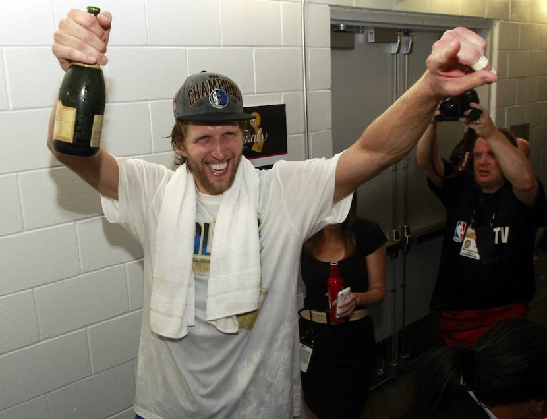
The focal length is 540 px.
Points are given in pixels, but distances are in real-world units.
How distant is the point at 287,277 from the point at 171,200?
0.43 meters

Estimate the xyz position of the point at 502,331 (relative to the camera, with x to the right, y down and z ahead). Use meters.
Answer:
(0.70, 0.37, 1.64)

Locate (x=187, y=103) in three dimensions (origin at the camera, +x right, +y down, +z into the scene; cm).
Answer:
(-26, -32, 162)

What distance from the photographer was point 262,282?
1.66 m

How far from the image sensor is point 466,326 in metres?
2.74

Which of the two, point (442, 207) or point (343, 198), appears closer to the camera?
point (343, 198)

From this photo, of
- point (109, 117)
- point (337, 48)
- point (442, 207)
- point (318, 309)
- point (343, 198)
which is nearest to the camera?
point (343, 198)

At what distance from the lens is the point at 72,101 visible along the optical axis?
4.28ft

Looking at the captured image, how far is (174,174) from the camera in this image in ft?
5.65

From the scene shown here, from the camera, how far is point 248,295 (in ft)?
5.25

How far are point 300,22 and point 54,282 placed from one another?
5.51 feet

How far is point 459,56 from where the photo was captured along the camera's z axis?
1.06m

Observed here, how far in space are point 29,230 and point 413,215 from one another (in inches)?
104

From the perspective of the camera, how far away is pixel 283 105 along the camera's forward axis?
2.67 meters

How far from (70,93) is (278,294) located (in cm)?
83

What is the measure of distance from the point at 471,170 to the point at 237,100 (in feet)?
5.84

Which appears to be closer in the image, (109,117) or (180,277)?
(180,277)

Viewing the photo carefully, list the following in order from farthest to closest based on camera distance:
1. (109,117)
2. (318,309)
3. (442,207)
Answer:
1. (442,207)
2. (318,309)
3. (109,117)

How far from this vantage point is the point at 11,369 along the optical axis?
197cm

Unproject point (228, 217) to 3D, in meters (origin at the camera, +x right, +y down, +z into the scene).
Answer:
(-0.14, 0.02, 1.63)

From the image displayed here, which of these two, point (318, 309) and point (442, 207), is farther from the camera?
point (442, 207)

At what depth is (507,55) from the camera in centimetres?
427

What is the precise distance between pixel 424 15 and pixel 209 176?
245cm
